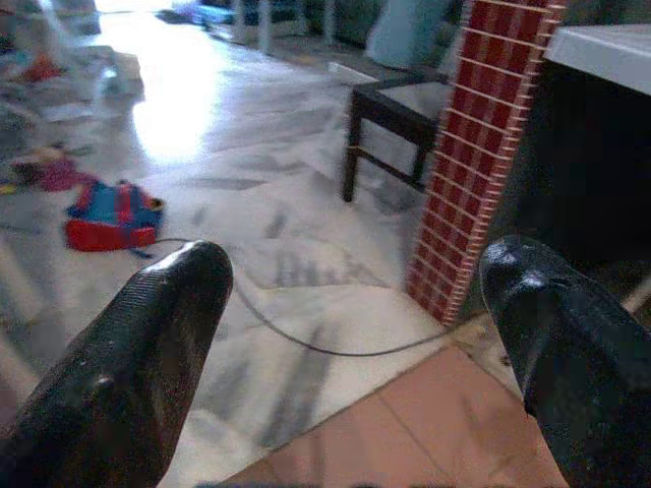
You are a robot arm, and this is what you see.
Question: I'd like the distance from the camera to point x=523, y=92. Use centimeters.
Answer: 68.7 cm.

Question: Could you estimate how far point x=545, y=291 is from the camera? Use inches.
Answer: 3.0 in.

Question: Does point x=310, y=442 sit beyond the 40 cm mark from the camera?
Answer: Yep.

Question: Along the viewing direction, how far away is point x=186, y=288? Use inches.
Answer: 3.1 in.

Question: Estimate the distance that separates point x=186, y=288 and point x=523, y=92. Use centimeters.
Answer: 75.0 cm.

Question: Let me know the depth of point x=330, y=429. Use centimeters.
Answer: 84.7 cm.

